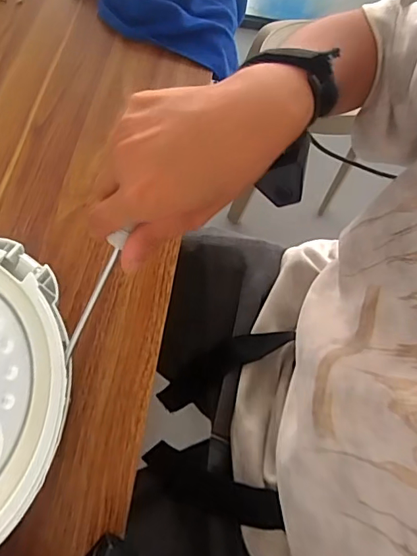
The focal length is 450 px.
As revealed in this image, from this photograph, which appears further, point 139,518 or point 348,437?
point 139,518

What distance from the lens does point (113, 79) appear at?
44.6 centimetres

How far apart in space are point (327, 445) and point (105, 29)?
1.502 ft

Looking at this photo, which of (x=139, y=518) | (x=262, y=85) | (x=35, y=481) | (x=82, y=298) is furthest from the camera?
(x=139, y=518)

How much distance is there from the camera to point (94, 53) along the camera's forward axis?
45.5 centimetres

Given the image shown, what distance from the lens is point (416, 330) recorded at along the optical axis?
298 millimetres

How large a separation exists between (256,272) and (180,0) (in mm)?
327

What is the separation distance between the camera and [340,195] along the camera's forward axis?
4.041 ft

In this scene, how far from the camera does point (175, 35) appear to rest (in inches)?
18.13

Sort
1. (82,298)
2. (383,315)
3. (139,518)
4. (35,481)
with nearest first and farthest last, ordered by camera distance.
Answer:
(35,481)
(383,315)
(82,298)
(139,518)

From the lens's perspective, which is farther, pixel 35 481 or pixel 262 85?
pixel 35 481

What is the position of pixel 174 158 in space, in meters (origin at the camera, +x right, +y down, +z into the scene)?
(-0.019, -0.066, 0.234)

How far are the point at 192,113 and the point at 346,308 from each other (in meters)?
0.21

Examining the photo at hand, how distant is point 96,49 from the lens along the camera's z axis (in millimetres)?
460

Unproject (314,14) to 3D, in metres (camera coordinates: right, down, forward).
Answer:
(0.372, -0.913, 1.423)

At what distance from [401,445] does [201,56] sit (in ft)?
1.30

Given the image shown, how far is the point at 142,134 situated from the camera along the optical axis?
23.2cm

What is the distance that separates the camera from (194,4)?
0.47m

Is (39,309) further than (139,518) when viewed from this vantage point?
No

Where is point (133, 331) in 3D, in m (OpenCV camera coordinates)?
(-0.063, 0.037, 0.380)

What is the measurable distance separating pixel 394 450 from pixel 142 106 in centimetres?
22.5

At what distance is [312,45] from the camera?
88.3 cm

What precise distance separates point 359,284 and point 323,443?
11.7cm
